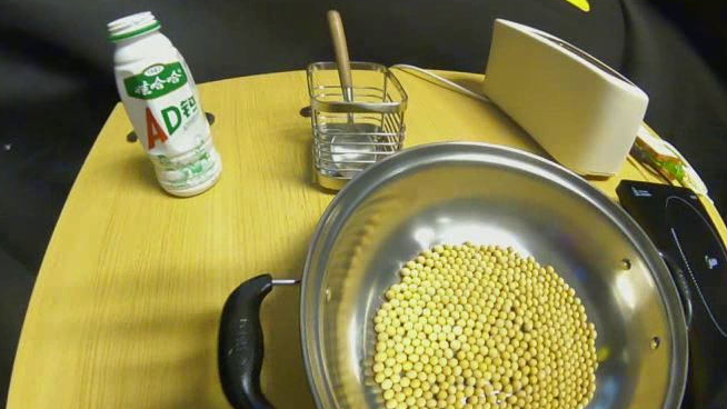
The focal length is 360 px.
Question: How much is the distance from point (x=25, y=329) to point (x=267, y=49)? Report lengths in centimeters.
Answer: Close to 61.1 centimeters.

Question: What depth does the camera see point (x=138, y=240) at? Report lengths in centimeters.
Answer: The depth is 25.8 centimeters.

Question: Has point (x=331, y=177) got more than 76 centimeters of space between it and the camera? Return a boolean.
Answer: False

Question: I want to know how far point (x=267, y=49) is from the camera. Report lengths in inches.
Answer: The depth is 23.3 inches.

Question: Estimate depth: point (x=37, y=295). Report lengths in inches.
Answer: 7.6 inches, roughly.

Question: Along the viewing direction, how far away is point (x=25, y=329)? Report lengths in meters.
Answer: The depth is 0.168 meters.

